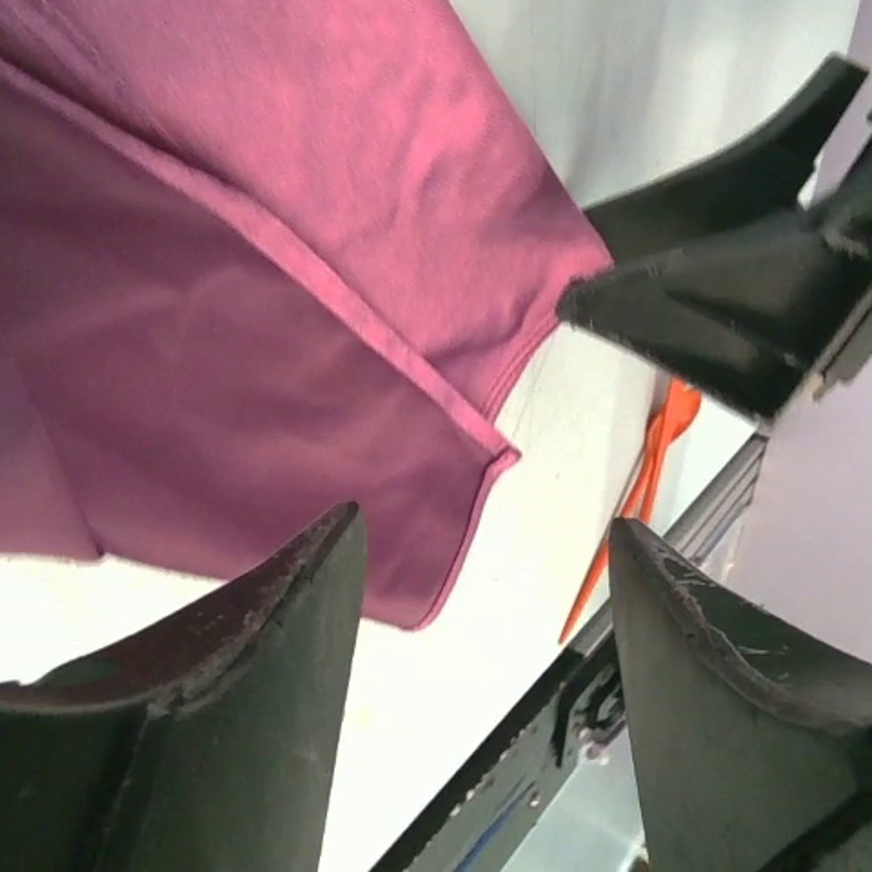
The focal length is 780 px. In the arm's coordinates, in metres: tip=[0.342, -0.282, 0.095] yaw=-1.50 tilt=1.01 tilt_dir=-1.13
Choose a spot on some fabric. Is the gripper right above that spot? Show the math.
Fabric: pixel (155, 249)
Spot straight below the gripper: (217, 416)
Error right in the image ≈ -0.005 m
Error up in the image ≈ 0.042 m
Image right, in the arm's axes = (cos(yaw), sin(yaw)) = (cos(-1.50), sin(-1.50)) = (0.071, -0.997)
Image up, in the arm's axes = (-sin(yaw), cos(yaw)) = (0.997, 0.071)
Move = error right × image right + error up × image up = -0.005 × (0.071, -0.997) + 0.042 × (0.997, 0.071) = (0.042, 0.008) m
Goal = tip + move = (0.342, -0.282) + (0.042, 0.008) = (0.384, -0.274) m
Distance to move = √(0.042² + 0.008²) = 0.043 m
Lined up (within 0.02 m)? 0.043 ≥ 0.02, so no
